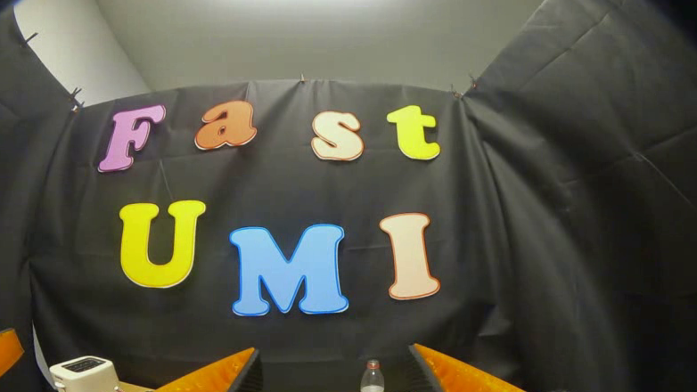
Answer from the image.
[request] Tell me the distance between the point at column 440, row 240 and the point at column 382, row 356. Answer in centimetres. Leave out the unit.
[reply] 46.0
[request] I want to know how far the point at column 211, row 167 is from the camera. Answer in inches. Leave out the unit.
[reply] 35.4
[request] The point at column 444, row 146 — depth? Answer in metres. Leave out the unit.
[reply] 1.064
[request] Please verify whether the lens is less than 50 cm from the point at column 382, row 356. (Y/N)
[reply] N.
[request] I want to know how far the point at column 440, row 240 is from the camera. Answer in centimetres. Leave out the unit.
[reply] 89.6
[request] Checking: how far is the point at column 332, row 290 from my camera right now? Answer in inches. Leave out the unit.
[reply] 31.4
